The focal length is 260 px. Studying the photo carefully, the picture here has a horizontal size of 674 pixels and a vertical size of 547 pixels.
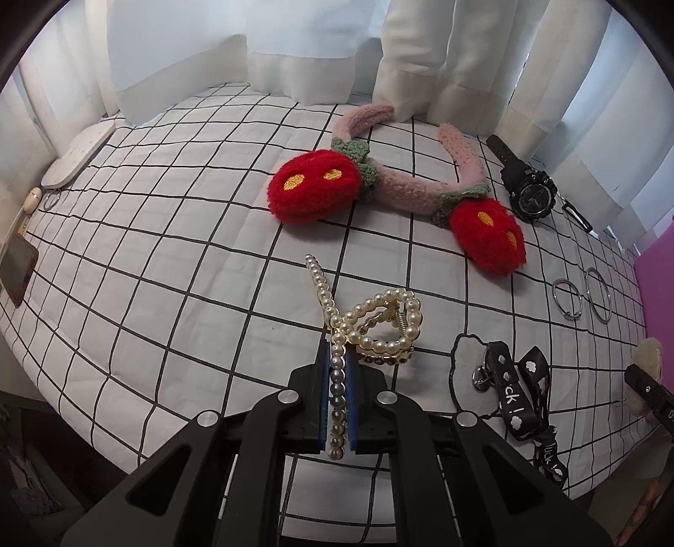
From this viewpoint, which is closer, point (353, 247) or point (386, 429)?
point (386, 429)

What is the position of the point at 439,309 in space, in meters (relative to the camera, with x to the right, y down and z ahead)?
(0.067, 0.019, 0.161)

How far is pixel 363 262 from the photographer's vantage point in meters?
0.170

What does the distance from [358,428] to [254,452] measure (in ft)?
0.101

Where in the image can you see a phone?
[17,269]

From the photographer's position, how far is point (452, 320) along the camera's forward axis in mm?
159

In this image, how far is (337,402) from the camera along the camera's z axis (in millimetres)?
93

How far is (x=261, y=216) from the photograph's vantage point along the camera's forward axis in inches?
6.98

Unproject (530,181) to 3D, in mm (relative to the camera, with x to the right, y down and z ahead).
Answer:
(176, -91, 174)

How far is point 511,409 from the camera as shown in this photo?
11.8cm

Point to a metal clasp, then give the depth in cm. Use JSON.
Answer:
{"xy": [481, 379], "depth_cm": 13.9}

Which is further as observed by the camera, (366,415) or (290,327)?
(290,327)

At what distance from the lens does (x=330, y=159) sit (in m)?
0.161

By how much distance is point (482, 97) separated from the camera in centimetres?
20.7

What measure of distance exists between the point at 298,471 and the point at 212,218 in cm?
17.8

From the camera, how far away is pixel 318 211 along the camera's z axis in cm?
15.8

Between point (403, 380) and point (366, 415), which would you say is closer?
point (366, 415)

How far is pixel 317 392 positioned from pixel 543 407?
159mm

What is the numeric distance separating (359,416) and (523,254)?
16.7 centimetres

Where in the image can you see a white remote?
(78, 153)
